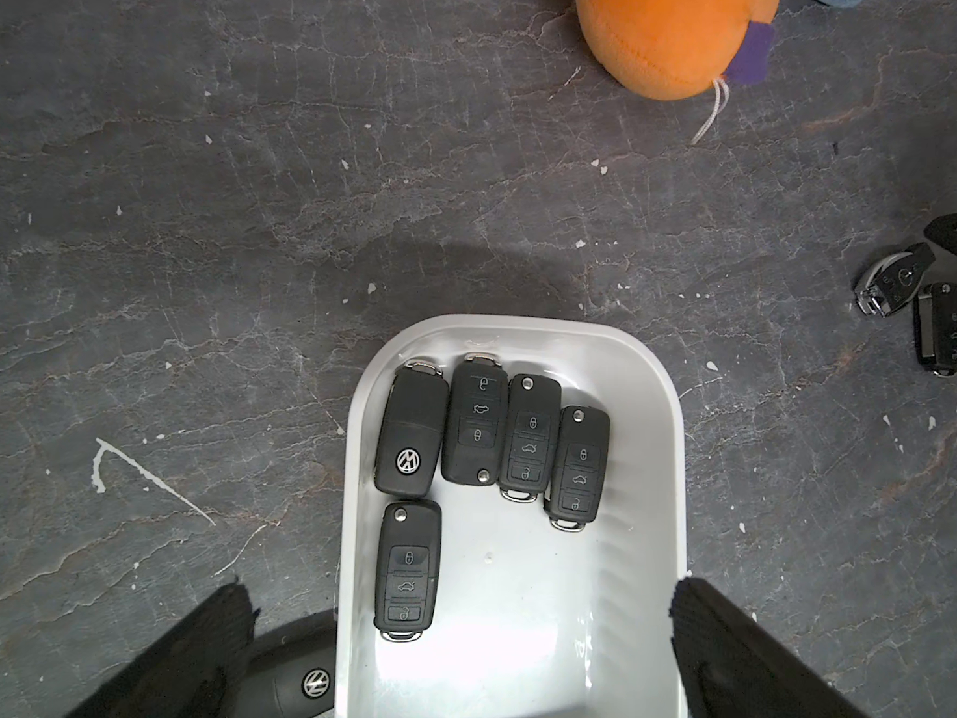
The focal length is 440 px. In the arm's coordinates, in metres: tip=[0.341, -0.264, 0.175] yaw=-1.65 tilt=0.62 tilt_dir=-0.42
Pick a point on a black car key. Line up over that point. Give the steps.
Black car key: at (408, 556)
Spot straight below the gripper: (398, 498)
Offset right in the picture ≈ 0.005 m
Offset up in the picture ≈ -0.028 m
Picture right, in the arm's axes = (cos(yaw), sin(yaw)) = (cos(-1.65), sin(-1.65)) = (-0.079, -0.997)
Picture up, in the arm's axes = (-sin(yaw), cos(yaw)) = (0.997, -0.079)
Move = offset right · picture right + offset up · picture up = 0.005 · (-0.079, -0.997) + (-0.028) · (0.997, -0.079) = (-0.028, -0.003) m
Target = tip + move = (0.341, -0.264) + (-0.028, -0.003) = (0.313, -0.267) m
Length of the move = √((-0.028)² + (-0.003)²) = 0.028 m
Lined up already (within 0.02 m)? 0.028 ≥ 0.02, so no
